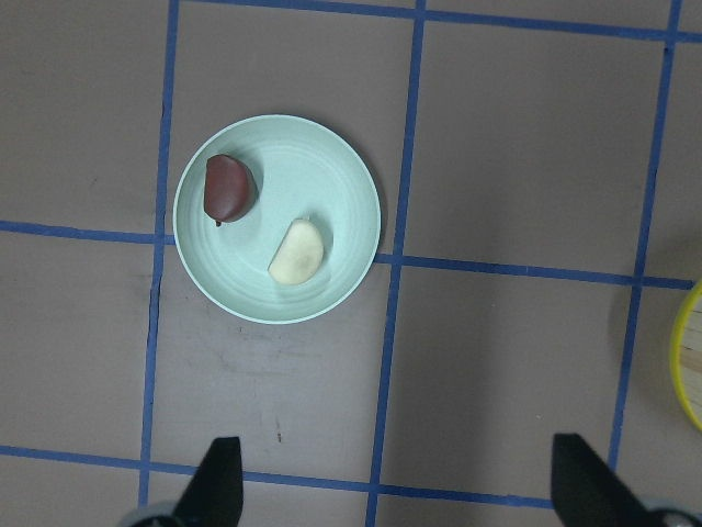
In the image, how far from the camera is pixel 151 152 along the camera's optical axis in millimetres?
514

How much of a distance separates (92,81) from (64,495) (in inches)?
17.19

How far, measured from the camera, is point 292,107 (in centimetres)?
50.8

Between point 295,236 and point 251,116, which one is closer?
point 295,236

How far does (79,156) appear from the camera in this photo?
20.30 inches

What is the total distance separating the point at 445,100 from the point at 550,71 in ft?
0.347

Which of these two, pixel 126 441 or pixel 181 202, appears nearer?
pixel 181 202

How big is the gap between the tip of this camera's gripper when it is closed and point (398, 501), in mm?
421

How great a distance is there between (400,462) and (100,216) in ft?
1.318

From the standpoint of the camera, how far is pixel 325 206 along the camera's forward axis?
0.511 meters

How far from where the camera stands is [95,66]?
509 millimetres

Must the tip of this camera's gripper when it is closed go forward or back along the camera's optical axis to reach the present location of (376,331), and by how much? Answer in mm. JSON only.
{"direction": "forward", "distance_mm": 361}

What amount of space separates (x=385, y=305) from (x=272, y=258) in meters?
0.125

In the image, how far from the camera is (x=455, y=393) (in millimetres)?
524

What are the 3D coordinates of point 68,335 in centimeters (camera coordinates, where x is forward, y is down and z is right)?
(52.9, 7.6, -30.0)

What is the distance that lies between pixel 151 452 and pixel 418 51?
497 mm

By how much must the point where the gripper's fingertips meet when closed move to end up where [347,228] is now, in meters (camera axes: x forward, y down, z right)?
(0.351, -0.092, -0.021)

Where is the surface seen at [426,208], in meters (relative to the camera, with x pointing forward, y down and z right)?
(0.512, -0.055, 0.071)

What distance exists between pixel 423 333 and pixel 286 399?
6.23 inches

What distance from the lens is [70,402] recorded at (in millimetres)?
534

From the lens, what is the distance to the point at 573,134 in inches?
19.81

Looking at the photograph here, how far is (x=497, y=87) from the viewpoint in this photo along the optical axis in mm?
502

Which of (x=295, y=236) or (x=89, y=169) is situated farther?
(x=89, y=169)

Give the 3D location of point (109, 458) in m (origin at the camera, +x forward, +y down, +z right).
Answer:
(0.538, 0.208, -0.262)

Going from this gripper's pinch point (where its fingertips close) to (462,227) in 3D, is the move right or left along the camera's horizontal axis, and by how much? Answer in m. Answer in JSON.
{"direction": "right", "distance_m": 0.096}
